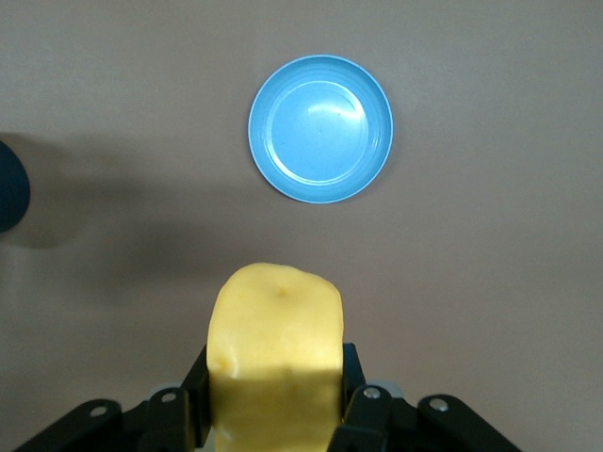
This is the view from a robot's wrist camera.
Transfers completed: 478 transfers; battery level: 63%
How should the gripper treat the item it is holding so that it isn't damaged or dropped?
Keep a firm but gentle grip on it and lower it slowly before letting go.
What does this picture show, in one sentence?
A black gripper holds a yellow, potato-like object above a plain greyish surface with a round blue plate on it, and part of a dark blue object shows at the left edge.
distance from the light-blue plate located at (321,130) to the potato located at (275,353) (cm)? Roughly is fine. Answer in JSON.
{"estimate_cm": 42}
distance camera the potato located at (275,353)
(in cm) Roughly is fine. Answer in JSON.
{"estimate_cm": 13}
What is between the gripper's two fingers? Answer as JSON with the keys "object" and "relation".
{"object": "yellow potato-like object", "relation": "between the gripper fingers"}
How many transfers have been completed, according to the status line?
478 transfers have been completed.
